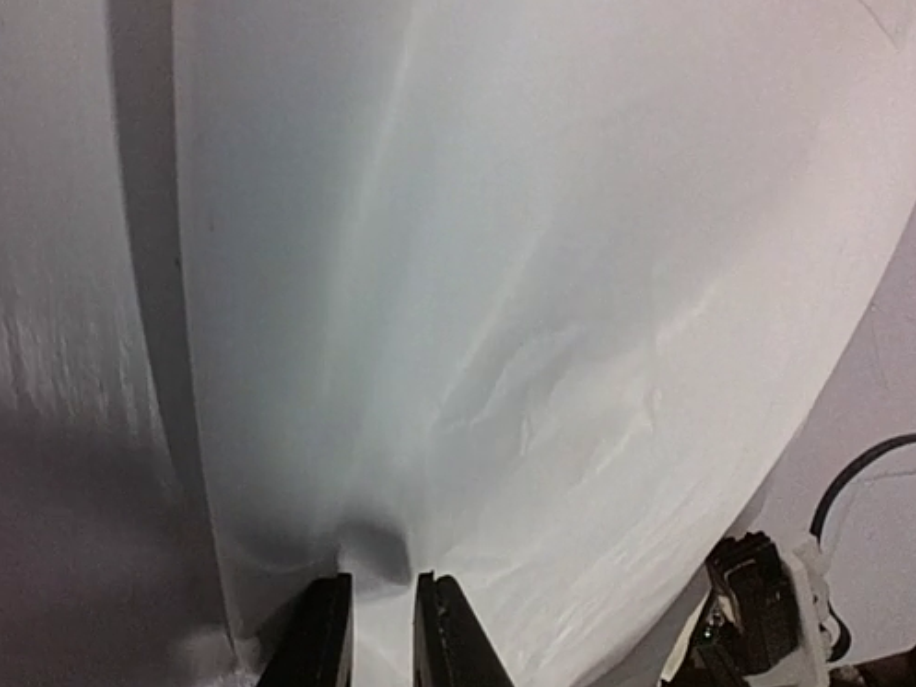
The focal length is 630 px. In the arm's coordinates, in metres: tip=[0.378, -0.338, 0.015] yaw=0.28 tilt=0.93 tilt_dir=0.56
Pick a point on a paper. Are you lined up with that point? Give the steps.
Paper: pixel (450, 194)
Spot straight below the gripper: (336, 567)
Gap right in the image: about 0.022 m
Gap up in the image: about 0.063 m
Image right, in the arm's axes = (cos(yaw), sin(yaw)) = (cos(0.28), sin(0.28)) = (0.961, 0.276)
Image up, in the arm's axes = (-sin(yaw), cos(yaw)) = (-0.276, 0.961)
Move = gap right * image right + gap up * image up = 0.022 * (0.961, 0.276) + 0.063 * (-0.276, 0.961) = (0.004, 0.067) m
Target = tip + move = (0.378, -0.338) + (0.004, 0.067) = (0.382, -0.271) m
Length of the move = sqrt(0.004^2 + 0.067^2) = 0.067 m
Lined up (within 0.02 m)? 0.067 >= 0.02, so no
